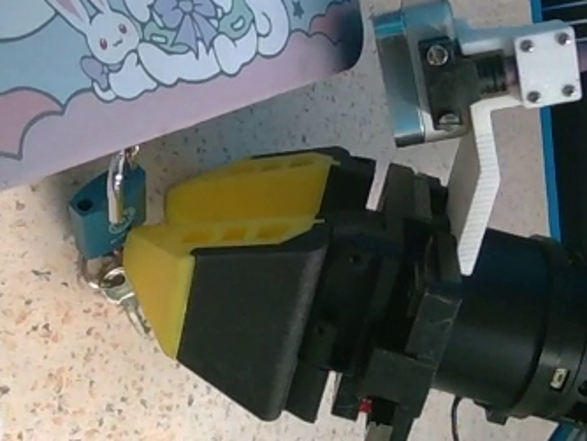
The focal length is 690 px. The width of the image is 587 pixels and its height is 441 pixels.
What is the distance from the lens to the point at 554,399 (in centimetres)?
21.2

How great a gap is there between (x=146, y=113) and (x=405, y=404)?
0.106 m

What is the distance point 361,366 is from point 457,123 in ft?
0.240

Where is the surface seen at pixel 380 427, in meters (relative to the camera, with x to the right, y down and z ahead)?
(0.025, 0.059, 0.203)

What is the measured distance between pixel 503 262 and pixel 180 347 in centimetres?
10.1

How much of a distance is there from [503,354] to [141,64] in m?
0.135

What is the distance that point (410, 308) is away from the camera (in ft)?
0.612

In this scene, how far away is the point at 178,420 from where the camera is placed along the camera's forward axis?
0.263 metres

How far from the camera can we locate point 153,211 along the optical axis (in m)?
0.253

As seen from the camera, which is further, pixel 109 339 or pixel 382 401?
pixel 109 339

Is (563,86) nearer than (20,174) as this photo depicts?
No

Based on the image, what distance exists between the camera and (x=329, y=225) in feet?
0.642

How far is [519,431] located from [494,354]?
1.306 feet

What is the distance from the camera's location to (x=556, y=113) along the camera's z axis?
2.279 ft

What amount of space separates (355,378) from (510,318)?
0.050 meters

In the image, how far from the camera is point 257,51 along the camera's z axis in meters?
0.182

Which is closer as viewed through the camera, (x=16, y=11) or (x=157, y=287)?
(x=16, y=11)

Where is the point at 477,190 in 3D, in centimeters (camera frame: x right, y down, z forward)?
(5.2, -0.9, 19.2)

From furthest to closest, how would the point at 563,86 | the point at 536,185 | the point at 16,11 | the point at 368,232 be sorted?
the point at 536,185 > the point at 368,232 > the point at 563,86 > the point at 16,11

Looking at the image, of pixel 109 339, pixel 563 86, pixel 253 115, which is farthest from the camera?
pixel 253 115

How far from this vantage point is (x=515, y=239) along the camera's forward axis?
0.733 ft

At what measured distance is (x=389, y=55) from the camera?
186mm

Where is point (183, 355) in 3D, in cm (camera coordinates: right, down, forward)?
(-3.2, 3.9, 20.5)
